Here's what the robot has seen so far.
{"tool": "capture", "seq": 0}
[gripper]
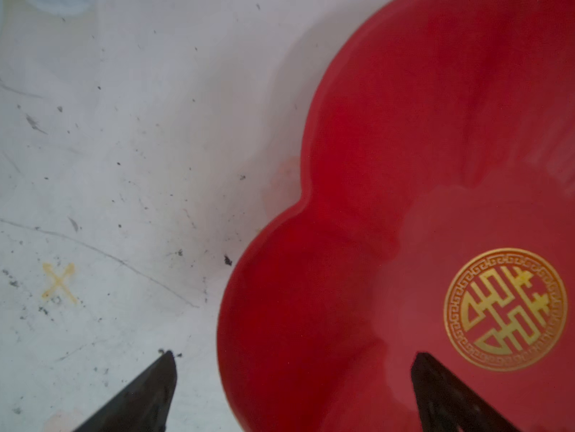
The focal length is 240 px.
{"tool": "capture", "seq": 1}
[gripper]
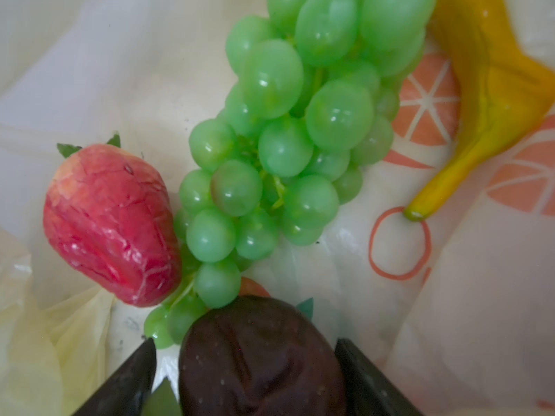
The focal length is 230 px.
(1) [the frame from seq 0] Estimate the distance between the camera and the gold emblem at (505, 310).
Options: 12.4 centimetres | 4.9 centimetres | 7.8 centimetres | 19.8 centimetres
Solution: 12.4 centimetres
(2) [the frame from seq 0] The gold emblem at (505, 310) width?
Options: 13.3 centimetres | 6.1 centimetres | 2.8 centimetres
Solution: 6.1 centimetres
